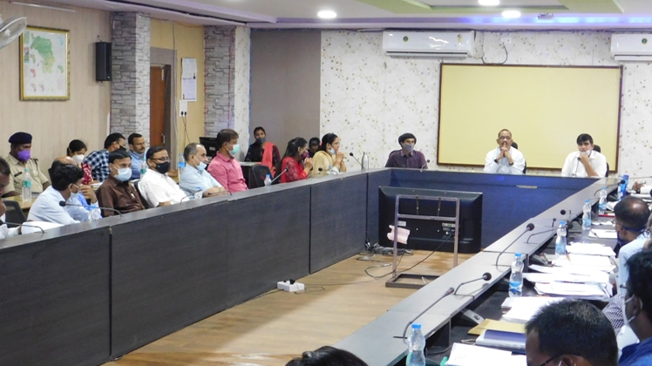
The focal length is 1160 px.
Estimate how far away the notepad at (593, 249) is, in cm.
702.4
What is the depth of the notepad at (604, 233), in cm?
791.8
